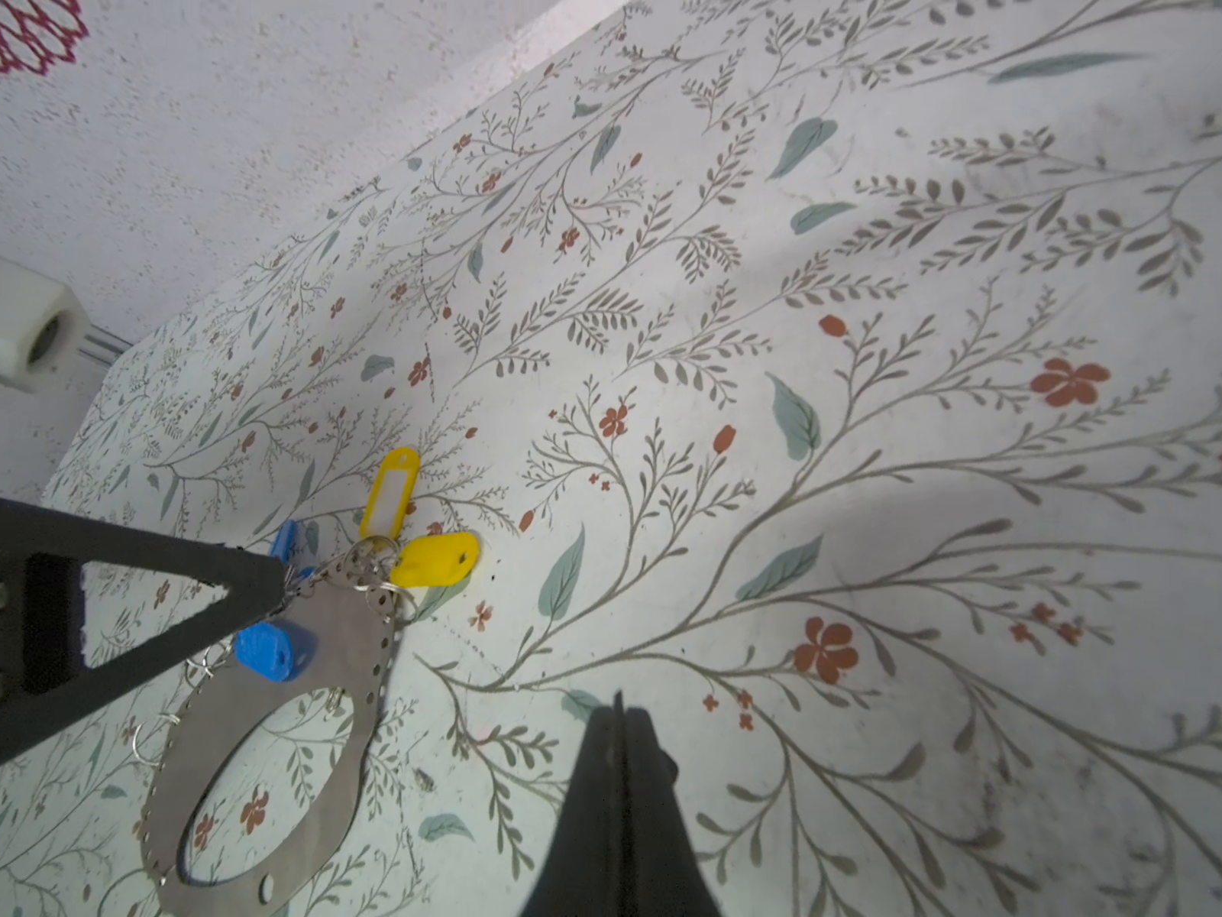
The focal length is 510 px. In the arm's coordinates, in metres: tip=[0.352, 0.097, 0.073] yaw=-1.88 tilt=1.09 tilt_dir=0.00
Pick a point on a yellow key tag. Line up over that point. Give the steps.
Yellow key tag: at (395, 482)
Where the gripper would land: (726, 749)
Error right in the picture ~ -0.154 m
Error up in the picture ~ 0.110 m
Picture right, in the arm's axes = (cos(yaw), sin(yaw)) = (cos(-1.88), sin(-1.88)) = (-0.304, -0.953)
Picture up, in the arm's axes = (-sin(yaw), cos(yaw)) = (0.953, -0.304)
Move = error right * picture right + error up * picture up = -0.154 * (-0.304, -0.953) + 0.110 * (0.953, -0.304) = (0.152, 0.113) m
Target = tip + move = (0.352, 0.097) + (0.152, 0.113) = (0.504, 0.210) m
Distance to move = sqrt(0.152**2 + 0.113**2) = 0.189 m
Already lined up (within 0.02 m)? 0.189 >= 0.02, so no
